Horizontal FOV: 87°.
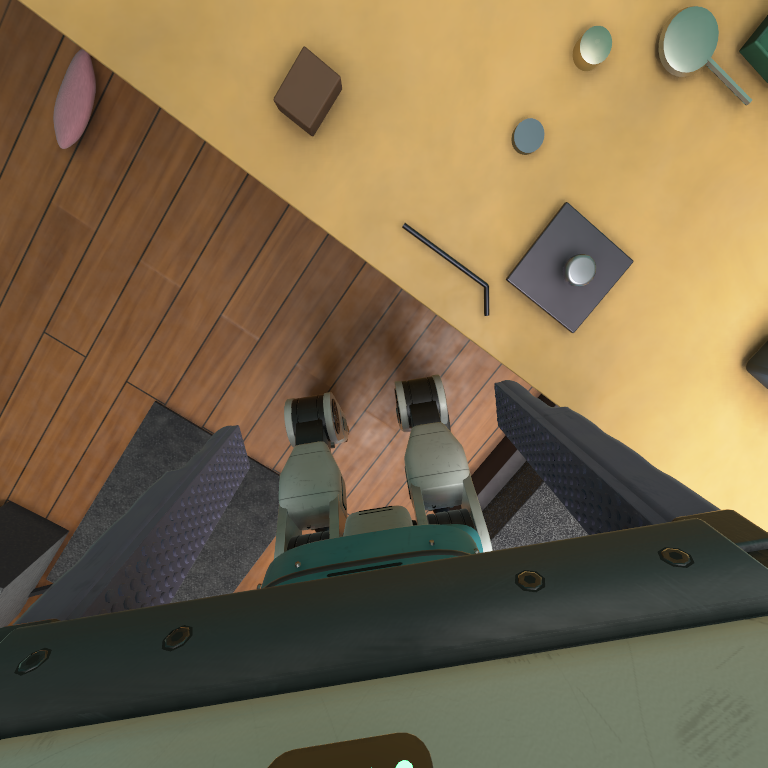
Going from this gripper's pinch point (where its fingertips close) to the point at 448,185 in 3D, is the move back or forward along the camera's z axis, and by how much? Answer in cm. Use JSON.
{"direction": "forward", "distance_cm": 20.8}

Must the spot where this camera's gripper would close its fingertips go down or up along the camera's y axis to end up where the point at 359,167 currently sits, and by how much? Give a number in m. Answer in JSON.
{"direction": "up", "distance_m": 0.238}

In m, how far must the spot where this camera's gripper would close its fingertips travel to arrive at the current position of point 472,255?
0.295

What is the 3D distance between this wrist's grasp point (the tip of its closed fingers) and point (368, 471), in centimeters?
128.9

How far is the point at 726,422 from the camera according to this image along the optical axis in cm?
50.1

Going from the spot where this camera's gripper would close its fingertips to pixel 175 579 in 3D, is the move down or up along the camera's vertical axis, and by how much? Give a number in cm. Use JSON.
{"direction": "down", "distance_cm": 4.1}

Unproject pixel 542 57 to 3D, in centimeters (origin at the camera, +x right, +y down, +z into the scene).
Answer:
(15.1, -31.1, 38.8)

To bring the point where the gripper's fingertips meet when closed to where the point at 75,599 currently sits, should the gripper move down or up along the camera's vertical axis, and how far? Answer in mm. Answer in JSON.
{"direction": "down", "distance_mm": 30}

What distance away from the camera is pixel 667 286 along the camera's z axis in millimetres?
452

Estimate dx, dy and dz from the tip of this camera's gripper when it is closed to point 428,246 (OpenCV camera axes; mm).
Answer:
(54, -165, 219)

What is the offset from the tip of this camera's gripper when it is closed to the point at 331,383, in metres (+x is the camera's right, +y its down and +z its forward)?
(-0.169, -0.023, 1.159)

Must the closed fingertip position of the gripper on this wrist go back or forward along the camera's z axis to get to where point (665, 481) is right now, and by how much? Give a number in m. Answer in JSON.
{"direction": "back", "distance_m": 0.104}

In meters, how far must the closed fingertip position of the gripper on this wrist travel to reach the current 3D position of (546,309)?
0.316

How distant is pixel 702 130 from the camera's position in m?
0.411

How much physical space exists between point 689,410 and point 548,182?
0.322 m

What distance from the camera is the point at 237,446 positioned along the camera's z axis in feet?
0.647

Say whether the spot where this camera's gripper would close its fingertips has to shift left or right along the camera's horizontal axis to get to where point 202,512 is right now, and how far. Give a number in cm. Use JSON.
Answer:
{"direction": "left", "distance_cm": 6.1}

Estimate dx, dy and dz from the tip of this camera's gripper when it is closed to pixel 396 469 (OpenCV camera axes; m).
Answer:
(0.052, 0.287, 1.256)

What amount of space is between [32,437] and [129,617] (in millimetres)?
1739

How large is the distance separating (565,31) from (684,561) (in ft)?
1.626
